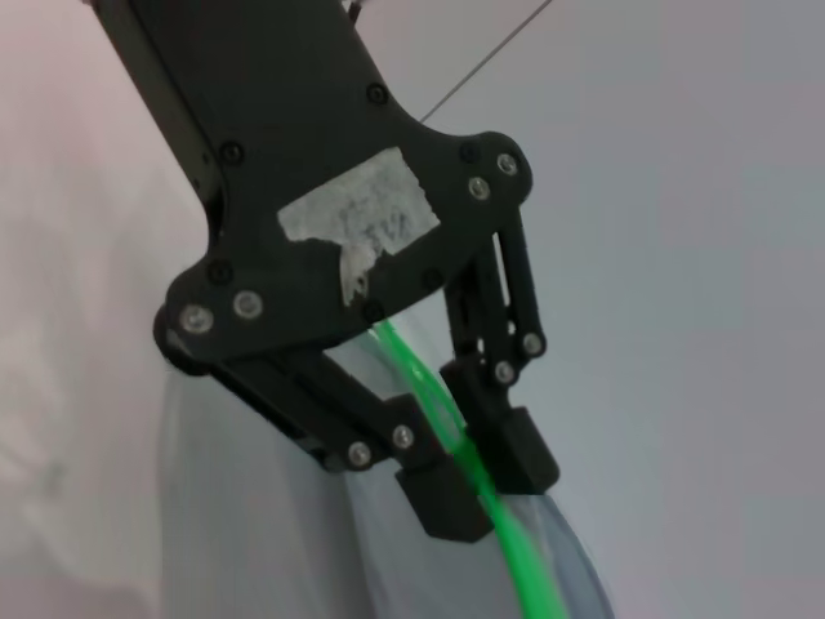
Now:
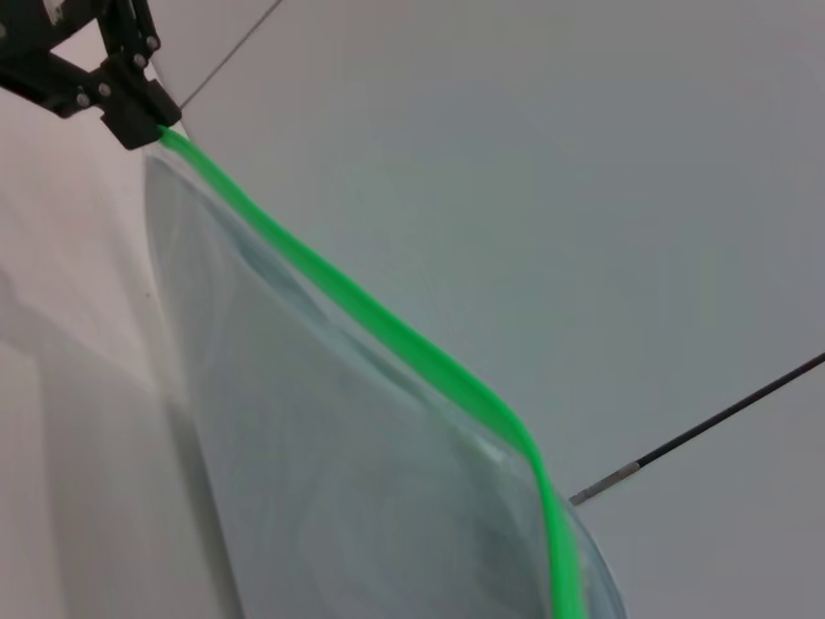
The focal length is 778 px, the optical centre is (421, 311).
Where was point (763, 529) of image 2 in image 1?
out of view
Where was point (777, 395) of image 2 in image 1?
out of view
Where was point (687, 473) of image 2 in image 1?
out of view
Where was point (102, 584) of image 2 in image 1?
out of view
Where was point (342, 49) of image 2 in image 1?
[537, 127]
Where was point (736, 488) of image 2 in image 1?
out of view
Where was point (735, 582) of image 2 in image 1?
out of view
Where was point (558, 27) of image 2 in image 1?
[792, 113]
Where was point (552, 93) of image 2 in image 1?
[783, 184]
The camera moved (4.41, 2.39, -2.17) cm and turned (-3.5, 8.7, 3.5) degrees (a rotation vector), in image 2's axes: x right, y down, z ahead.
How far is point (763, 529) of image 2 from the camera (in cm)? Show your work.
In image 1: out of view, so can't triangulate
Depth by eye: about 36.5 cm
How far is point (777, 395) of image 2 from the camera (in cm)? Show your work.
In image 1: out of view, so can't triangulate
Depth by eye: about 36.7 cm
